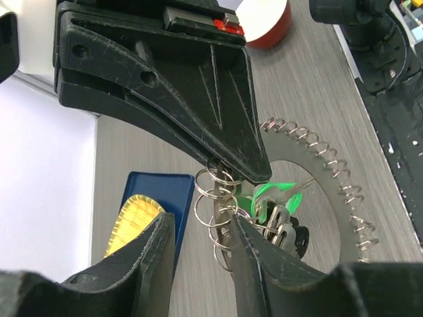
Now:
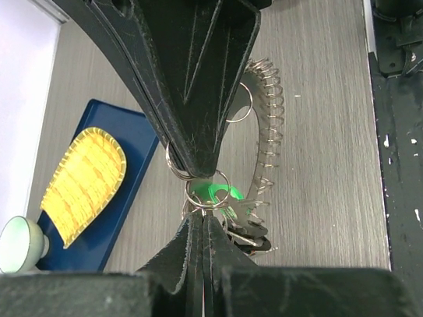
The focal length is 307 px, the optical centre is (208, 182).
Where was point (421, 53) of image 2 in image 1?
[398, 68]
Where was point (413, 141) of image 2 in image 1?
[414, 143]
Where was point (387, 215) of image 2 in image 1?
[410, 214]
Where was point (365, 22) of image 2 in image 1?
[345, 55]
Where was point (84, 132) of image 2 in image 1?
[129, 201]
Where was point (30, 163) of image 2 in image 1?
[87, 237]
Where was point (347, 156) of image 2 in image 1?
[359, 170]
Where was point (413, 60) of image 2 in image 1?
[393, 76]
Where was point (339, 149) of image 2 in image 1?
[350, 165]
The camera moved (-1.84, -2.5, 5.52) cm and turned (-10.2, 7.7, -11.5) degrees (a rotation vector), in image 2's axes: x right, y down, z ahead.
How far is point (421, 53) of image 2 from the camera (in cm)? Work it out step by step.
In image 1: (398, 68)
Lens distortion: small
Without the rotation = (398, 68) rotated by (10.2, -7.7, 11.5) degrees = (380, 50)
Shift in x = 380 - 421 = -41 px
Pixels from centre = 380 - 208 = 172 px
Depth = (focal length × move right - pixels from centre × move ahead) / shift = (307 × (-1.84) - 172 × 5.52) / (-41) = (-564.88 - 949.44) / (-41) = -1514.32 / (-41) = 36.9 cm
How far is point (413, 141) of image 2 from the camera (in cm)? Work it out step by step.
In image 1: (414, 143)
Lens distortion: small
Without the rotation = (414, 143) rotated by (10.2, -7.7, 11.5) degrees = (372, 128)
Shift in x = 372 - 413 = -41 px
Pixels from centre = 372 - 208 = 164 px
Depth = (focal length × move right - pixels from centre × move ahead) / shift = (307 × (-1.84) - 164 × 5.52) / (-41) = (-564.88 - 905.28) / (-41) = -1470.16 / (-41) = 35.9 cm
